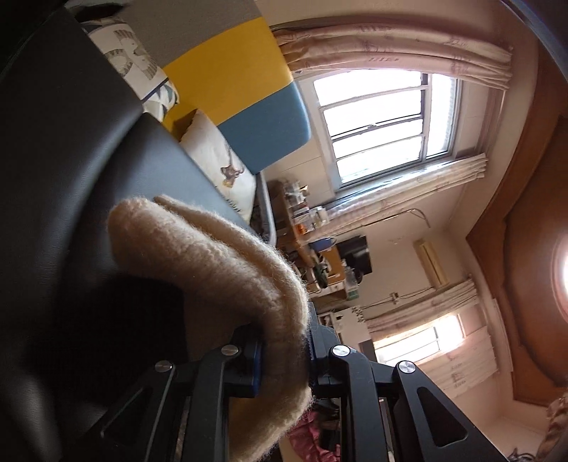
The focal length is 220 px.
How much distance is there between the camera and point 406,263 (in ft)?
10.058

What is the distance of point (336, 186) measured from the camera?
1921mm

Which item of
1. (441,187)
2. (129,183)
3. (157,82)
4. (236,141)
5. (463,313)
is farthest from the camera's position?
(463,313)

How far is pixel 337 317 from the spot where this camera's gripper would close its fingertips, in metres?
3.138

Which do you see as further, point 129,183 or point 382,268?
point 382,268

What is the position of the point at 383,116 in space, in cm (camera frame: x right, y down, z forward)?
(78.2, -103.4, 134.8)

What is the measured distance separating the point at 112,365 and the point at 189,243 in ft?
0.569

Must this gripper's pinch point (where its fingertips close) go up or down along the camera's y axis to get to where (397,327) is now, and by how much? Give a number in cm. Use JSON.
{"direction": "down", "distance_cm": 110.6}

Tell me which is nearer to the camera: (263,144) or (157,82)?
(157,82)

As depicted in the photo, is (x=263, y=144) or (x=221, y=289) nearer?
(x=221, y=289)

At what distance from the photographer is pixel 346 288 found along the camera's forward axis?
2.750 meters

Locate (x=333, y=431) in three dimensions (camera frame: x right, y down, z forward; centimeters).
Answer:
(11.1, 40.0, 34.9)

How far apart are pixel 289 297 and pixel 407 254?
3589 millimetres

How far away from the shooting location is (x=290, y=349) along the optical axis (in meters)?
0.084

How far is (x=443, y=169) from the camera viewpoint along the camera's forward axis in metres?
1.587

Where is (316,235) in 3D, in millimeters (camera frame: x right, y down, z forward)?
(305, -127, 1974)

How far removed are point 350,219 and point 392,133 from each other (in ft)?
2.860

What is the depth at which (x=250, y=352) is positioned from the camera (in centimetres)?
7.5

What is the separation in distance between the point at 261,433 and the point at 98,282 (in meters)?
0.206

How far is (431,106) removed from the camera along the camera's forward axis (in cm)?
122.6

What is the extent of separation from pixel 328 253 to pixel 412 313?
1662 mm

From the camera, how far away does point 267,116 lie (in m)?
0.918

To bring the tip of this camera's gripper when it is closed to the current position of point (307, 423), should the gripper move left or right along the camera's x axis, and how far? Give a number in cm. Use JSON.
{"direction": "right", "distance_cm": 13.7}

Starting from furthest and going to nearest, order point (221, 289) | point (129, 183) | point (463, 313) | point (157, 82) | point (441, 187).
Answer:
point (463, 313) → point (441, 187) → point (157, 82) → point (129, 183) → point (221, 289)

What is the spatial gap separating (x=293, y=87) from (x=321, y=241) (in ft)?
5.336

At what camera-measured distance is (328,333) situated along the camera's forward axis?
8.7 centimetres

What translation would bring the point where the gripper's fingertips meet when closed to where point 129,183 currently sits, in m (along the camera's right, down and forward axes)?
(-0.224, -0.132, 0.122)
